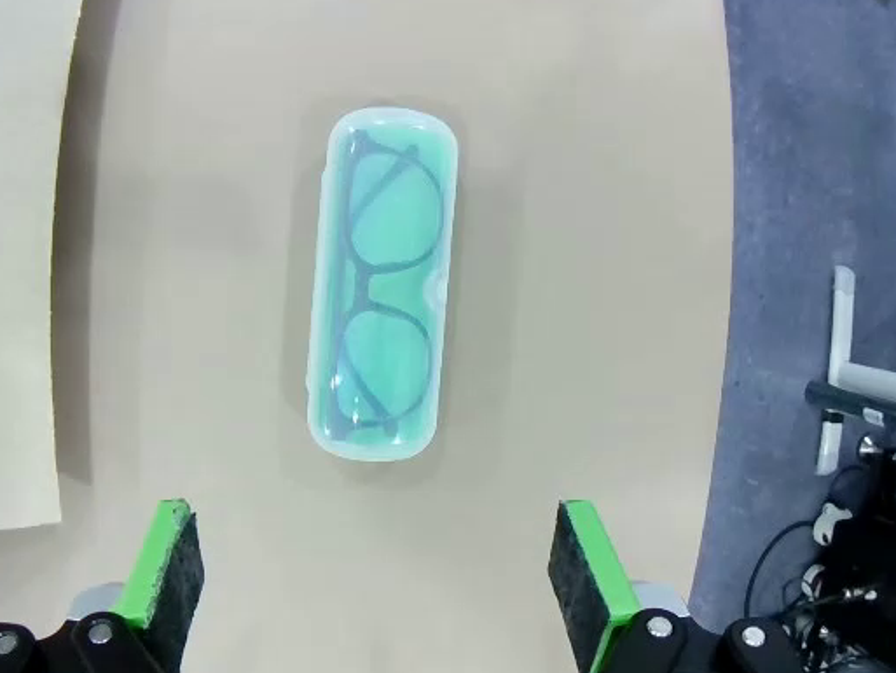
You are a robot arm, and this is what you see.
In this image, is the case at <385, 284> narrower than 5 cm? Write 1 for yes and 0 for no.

0

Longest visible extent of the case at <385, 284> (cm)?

16.4 cm

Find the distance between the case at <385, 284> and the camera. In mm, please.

280 mm

